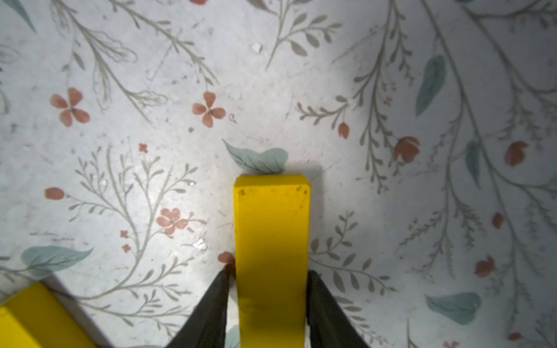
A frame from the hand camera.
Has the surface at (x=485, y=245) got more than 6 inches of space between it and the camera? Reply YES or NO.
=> NO.
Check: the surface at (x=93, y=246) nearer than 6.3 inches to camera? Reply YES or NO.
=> YES.
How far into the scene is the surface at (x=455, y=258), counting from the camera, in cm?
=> Estimated at 9.9 centimeters.
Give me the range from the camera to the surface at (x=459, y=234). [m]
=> Maybe 0.096 meters.
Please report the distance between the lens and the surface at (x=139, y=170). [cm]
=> I'd estimate 8.3 centimeters.
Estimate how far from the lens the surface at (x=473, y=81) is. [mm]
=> Estimated at 83 millimeters.
